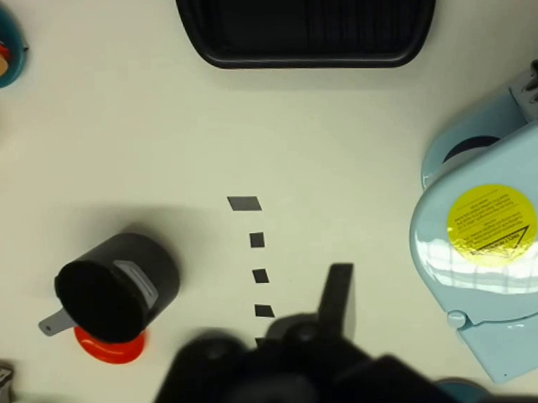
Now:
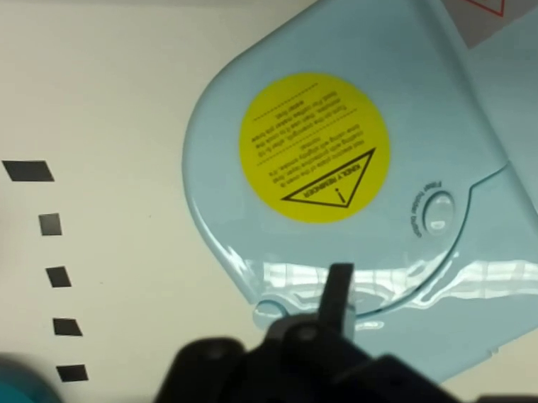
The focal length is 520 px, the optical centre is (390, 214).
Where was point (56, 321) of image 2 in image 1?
[257, 306]
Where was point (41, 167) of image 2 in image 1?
[253, 200]
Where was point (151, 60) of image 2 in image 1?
[333, 126]
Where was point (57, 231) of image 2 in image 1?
[261, 245]
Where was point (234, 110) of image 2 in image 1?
[446, 203]
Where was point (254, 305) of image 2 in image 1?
[446, 312]
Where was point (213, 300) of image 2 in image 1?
[368, 293]
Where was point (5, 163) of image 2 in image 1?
[229, 198]
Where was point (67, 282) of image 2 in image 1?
[266, 280]
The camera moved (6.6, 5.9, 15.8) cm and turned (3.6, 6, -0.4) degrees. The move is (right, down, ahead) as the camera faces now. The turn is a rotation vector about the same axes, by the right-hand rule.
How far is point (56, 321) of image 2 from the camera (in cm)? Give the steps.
In image 1: (257, 306)
Lens distortion: small
With the camera's turn undone = (257, 306) rotated by (-3.6, -6, 0.4) degrees = (194, 343)
Parallax in x = 194 - 56 = 138 px
Pixels from centre = 194 - 390 = -196 px
Depth = (focal length * move right - pixels from centre * move ahead) / parallax = (520 * 6.6 - (-196) * 15.8) / 138 = (3432 - (-3096.8)) / 138 = 6528.8 / 138 = 47.3 cm
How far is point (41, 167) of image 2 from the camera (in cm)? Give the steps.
In image 1: (253, 200)
Lens distortion: small
With the camera's turn undone = (253, 200) rotated by (-3.6, -6, 0.4) degrees = (193, 232)
Parallax in x = 193 - 41 = 152 px
Pixels from centre = 193 - 390 = -197 px
Depth = (focal length * move right - pixels from centre * move ahead) / parallax = (520 * 6.6 - (-197) * 15.8) / 152 = (3432 - (-3112.6)) / 152 = 6544.6 / 152 = 43.1 cm
